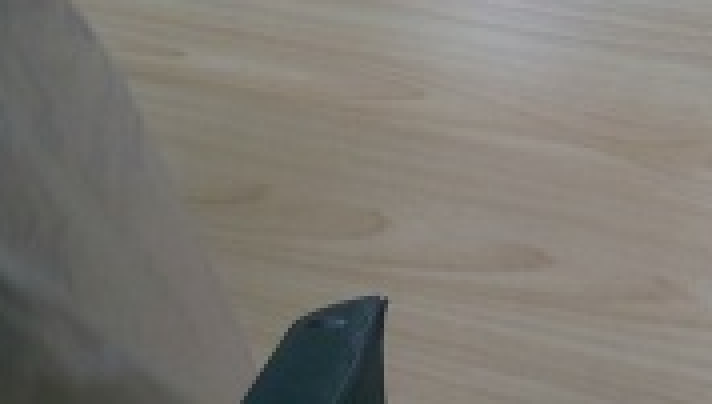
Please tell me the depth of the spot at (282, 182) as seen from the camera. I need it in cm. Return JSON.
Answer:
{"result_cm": 28.1}
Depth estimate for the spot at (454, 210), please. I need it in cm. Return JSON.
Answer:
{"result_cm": 25.7}
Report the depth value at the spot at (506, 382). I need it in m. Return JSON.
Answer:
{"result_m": 0.206}
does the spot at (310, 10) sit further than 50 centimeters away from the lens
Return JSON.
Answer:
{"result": false}
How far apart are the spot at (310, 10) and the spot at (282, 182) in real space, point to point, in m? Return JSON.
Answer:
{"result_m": 0.106}
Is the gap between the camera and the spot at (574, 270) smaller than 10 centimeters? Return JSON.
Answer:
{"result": false}
